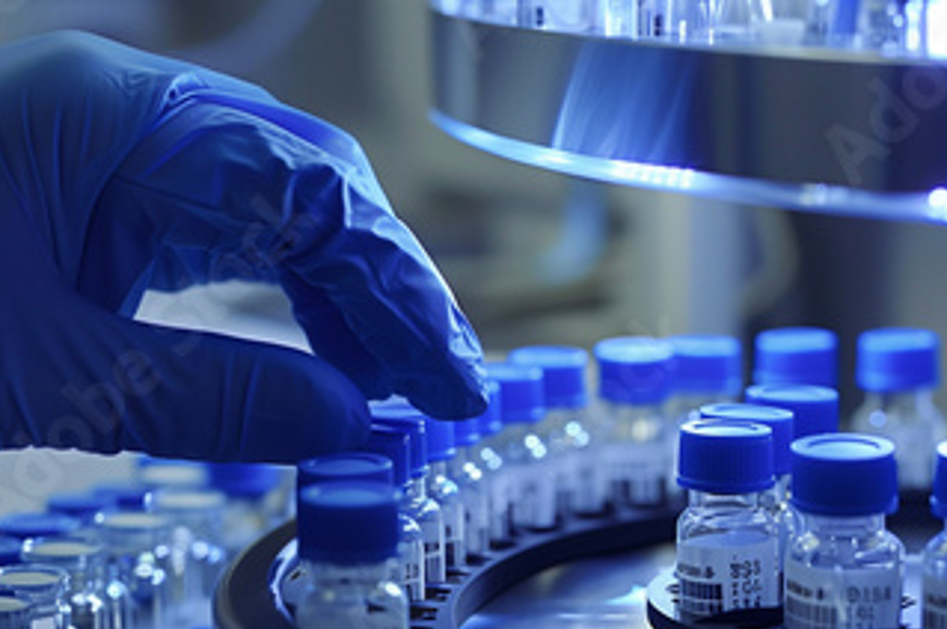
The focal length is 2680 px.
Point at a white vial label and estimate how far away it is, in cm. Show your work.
Pixel: (838, 600)
Edges: (785, 603), (900, 600)
Size in the image = √((900 - 785)² + (603 - 600)²) = 115 px
Actual size ≈ 2.0 cm
Distance from the camera = focal length × actual size / size in the image = 2680 × 2.0 / 115 = 46.6 cm
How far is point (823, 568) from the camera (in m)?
0.469
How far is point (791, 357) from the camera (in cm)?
59.1
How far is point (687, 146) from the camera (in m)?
0.411
